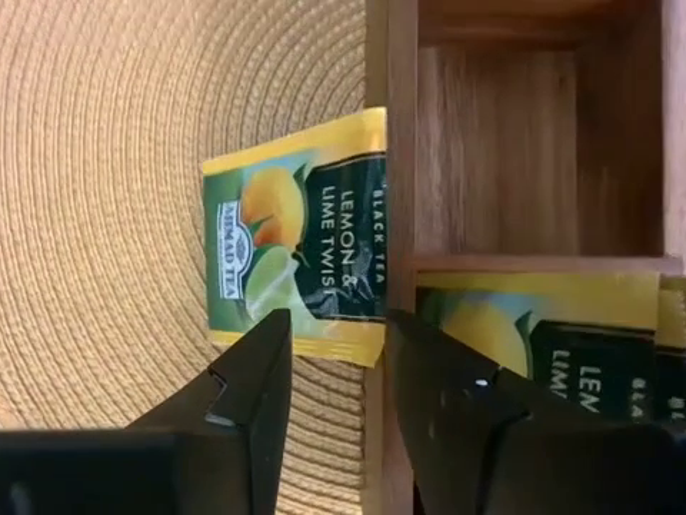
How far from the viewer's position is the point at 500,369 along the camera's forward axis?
0.255 feet

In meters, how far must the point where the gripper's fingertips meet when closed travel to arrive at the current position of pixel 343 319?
0.010

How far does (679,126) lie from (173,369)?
16.7 cm

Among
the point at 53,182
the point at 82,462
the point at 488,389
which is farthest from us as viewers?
the point at 53,182

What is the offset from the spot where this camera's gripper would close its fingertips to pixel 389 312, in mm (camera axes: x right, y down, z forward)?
(9, -6, -4)

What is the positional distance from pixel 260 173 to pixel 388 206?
1.88 inches

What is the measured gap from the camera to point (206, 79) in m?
0.166

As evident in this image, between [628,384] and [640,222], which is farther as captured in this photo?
[640,222]

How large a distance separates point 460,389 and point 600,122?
0.116m

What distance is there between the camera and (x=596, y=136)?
15.1cm

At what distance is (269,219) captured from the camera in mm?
138

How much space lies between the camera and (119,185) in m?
0.162

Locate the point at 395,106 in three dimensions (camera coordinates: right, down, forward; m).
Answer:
(0.012, -0.037, 0.115)

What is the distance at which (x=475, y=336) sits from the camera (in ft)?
0.395

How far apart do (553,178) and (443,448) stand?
114 millimetres

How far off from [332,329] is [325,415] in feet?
0.188

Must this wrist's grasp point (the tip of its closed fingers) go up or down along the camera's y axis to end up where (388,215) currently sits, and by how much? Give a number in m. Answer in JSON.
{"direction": "up", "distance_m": 0.028}

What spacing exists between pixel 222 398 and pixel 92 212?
0.416 ft

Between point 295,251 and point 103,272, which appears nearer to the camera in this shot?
point 295,251

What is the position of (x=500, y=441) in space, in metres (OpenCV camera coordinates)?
(0.020, 0.023, 0.060)

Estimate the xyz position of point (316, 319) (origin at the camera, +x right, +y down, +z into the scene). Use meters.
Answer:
(-0.007, 0.016, 0.124)

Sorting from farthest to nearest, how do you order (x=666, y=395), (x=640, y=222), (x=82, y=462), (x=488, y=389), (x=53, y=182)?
1. (x=53, y=182)
2. (x=640, y=222)
3. (x=666, y=395)
4. (x=488, y=389)
5. (x=82, y=462)

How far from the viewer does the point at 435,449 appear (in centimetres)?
8.0

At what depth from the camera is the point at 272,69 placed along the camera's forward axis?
168 millimetres

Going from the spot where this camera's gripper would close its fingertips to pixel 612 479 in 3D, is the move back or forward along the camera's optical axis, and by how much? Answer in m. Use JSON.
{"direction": "back", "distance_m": 0.067}

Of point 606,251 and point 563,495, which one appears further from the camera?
point 606,251

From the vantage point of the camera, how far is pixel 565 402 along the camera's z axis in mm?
67
